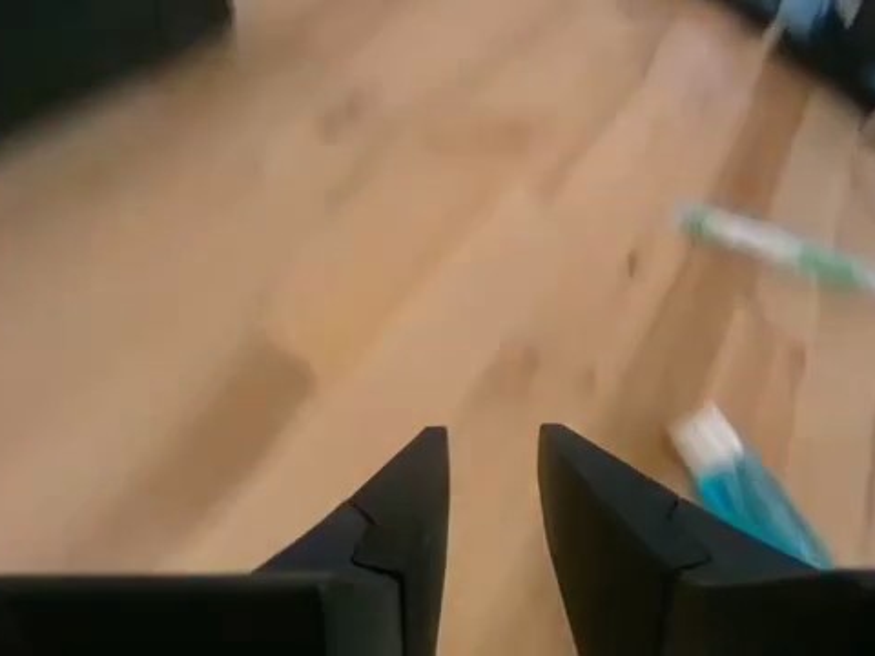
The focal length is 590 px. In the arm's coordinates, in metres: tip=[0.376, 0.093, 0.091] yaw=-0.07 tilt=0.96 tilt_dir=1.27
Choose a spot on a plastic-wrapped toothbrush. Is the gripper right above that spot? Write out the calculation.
Plastic-wrapped toothbrush: pixel (719, 226)
Going straight down, the gripper lands at: (383, 553)
Offset right in the image: about 0.177 m
Offset up in the image: about 0.181 m
Image right, in the arm's axes = (cos(yaw), sin(yaw)) = (cos(-0.07), sin(-0.07)) = (0.998, -0.070)
Image up, in the arm's axes = (-sin(yaw), cos(yaw)) = (0.070, 0.998)
Move = offset right * image right + offset up * image up = 0.177 * (0.998, -0.070) + 0.181 * (0.070, 0.998) = (0.189, 0.168) m
Target = tip + move = (0.376, 0.093) + (0.189, 0.168) = (0.565, 0.261) m
Length of the move = sqrt(0.189^2 + 0.168^2) = 0.253 m
Lined up (within 0.02 m)? 0.253 >= 0.02, so no
